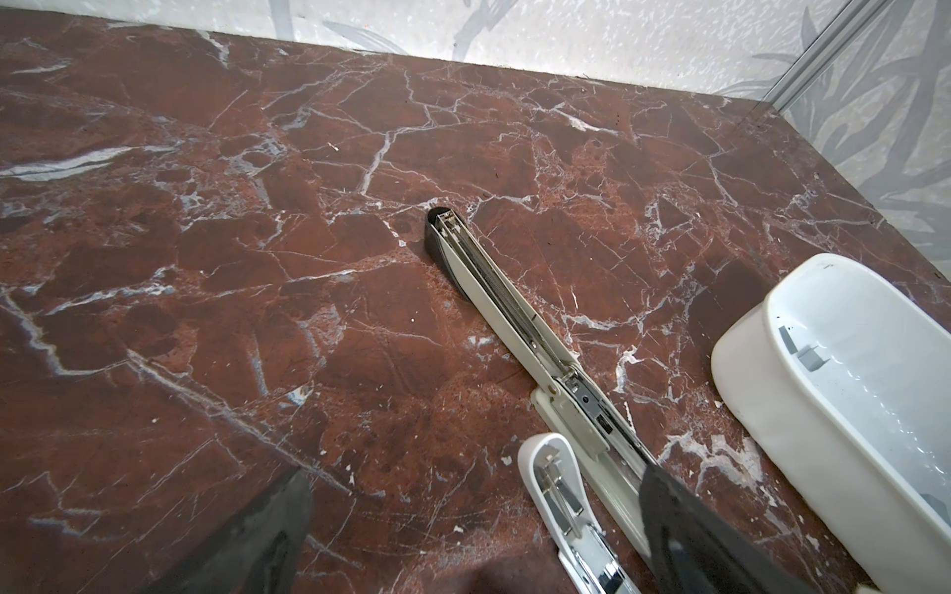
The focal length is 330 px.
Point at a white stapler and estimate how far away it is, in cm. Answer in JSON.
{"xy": [556, 478], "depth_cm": 17.0}
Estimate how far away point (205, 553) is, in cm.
6.4
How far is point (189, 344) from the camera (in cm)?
18.8
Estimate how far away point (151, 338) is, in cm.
18.5
